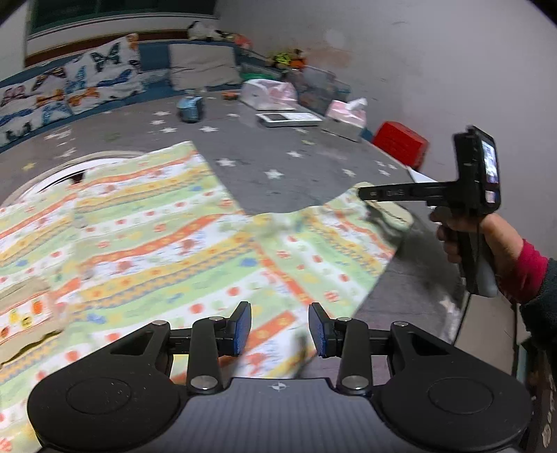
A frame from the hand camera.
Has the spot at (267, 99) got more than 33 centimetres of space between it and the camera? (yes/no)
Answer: yes
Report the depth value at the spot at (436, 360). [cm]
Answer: 6 centimetres
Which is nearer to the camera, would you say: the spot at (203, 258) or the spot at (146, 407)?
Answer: the spot at (146, 407)
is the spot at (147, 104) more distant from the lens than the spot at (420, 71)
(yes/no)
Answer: no
